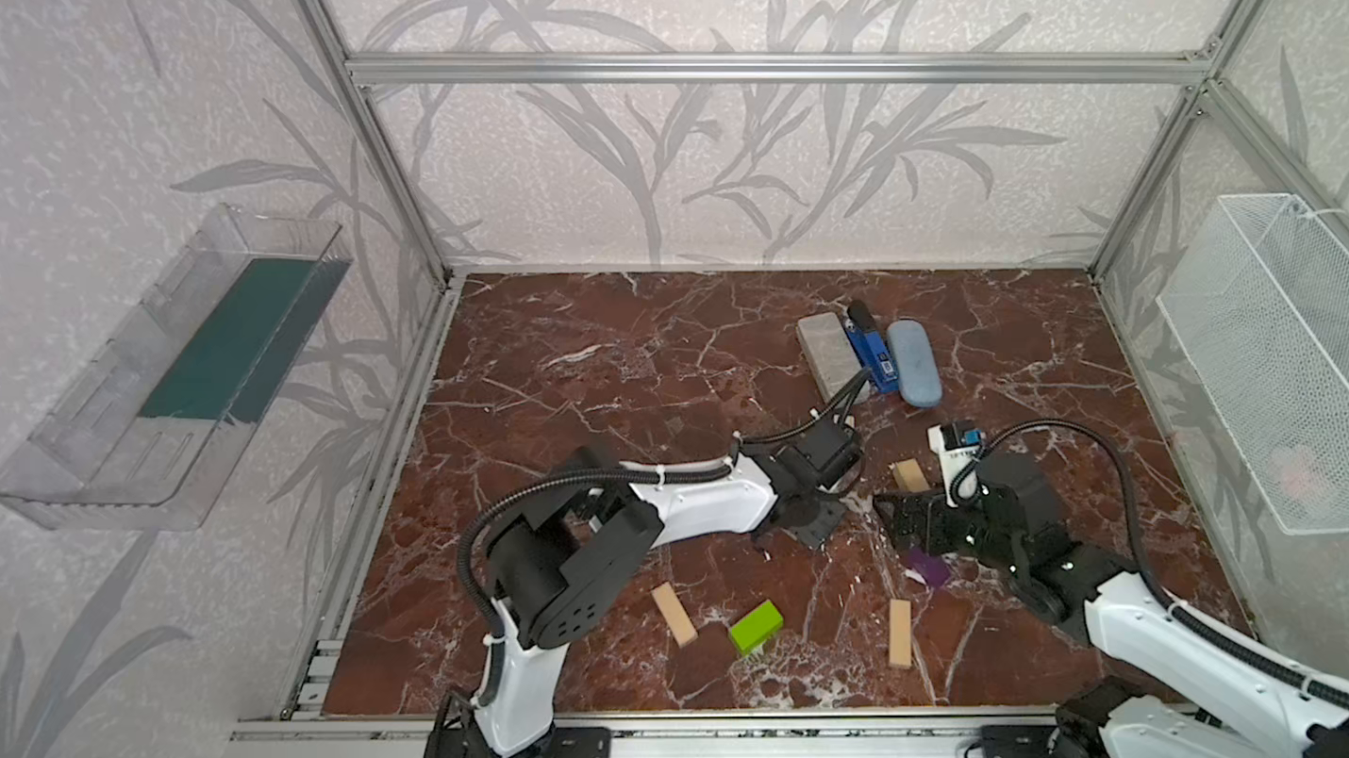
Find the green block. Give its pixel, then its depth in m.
(750, 631), 0.829 m
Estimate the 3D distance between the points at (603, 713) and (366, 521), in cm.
43.4
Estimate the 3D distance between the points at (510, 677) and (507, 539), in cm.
13.3
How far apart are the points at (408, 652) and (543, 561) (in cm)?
47.8
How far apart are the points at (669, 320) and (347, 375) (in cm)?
48.6
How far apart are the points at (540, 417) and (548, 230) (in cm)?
35.7
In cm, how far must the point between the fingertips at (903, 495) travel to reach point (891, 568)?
10.7
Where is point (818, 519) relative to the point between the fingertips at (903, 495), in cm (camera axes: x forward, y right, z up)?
-2.3, -10.9, -2.3
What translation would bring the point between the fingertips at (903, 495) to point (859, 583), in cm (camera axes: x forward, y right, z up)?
1.6, -5.2, -11.6
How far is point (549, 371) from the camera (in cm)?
110.3
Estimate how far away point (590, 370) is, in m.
1.10
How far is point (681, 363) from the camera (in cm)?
111.3
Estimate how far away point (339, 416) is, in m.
0.99
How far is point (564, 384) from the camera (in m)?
1.09
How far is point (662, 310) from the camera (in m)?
1.19
